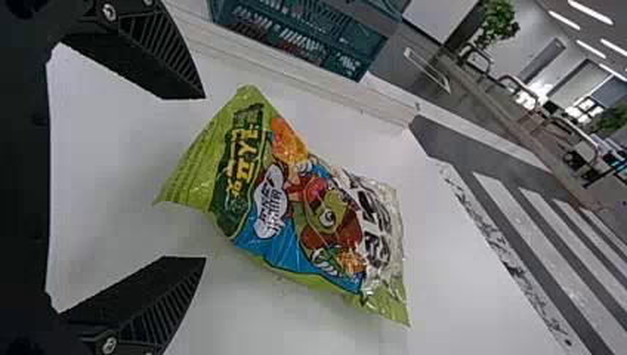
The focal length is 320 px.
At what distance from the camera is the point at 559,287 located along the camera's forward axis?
240.2 centimetres

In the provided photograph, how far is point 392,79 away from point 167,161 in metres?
4.148

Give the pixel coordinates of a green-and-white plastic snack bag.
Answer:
[318,222]

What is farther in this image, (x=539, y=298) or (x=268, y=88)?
(x=539, y=298)

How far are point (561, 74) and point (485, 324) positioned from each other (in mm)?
12055

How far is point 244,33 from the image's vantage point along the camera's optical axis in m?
0.523

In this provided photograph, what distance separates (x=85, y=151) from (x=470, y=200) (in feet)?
9.220

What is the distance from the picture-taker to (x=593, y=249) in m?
3.600

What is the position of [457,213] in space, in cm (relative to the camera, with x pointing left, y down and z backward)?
(-22.5, 6.1, -51.9)

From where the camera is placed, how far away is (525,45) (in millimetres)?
9423

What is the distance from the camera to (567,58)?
30.881ft

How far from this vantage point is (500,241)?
2411 millimetres

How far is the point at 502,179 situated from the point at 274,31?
3.699m

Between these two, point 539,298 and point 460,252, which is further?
point 539,298

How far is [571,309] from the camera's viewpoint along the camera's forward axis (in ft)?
7.348

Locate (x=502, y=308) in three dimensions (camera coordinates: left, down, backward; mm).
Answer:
(-229, 165, -397)

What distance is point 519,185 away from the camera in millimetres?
3790

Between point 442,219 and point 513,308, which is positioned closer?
point 513,308
